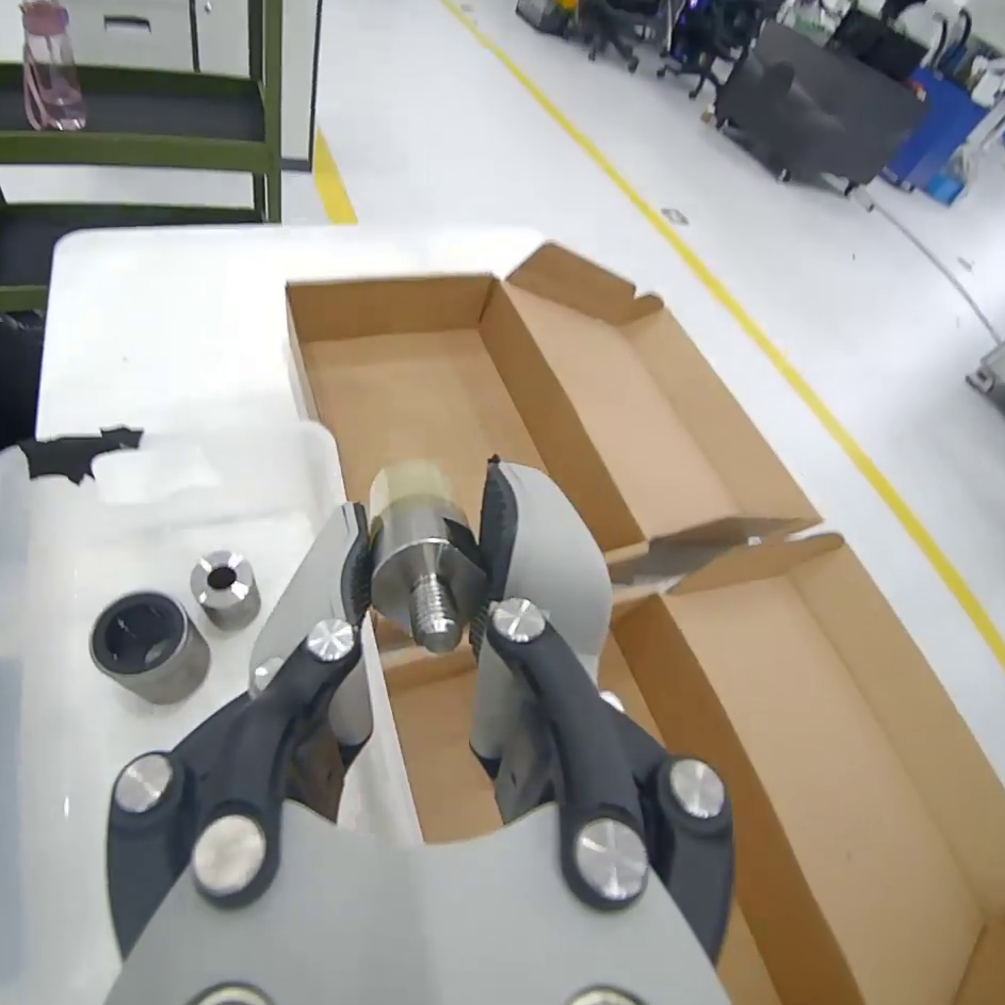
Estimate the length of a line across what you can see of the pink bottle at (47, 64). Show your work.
Actual span ≈ 9.2 cm
Opposite edges: (22, 66), (74, 63)
Apparent span = √((74 − 22)² + (66 − 63)²) = 52 px
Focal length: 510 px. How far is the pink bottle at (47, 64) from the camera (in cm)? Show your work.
Depth = focal length × actual span / apparent span = 510 × 9.2 / 52 = 90.2 cm
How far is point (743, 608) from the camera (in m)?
0.39
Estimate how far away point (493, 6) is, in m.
3.43
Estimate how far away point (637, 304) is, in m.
0.60
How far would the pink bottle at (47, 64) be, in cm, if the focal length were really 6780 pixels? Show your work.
Depth = focal length × actual span / apparent span = 6780 × 9.2 / 52 = 1199.5 cm
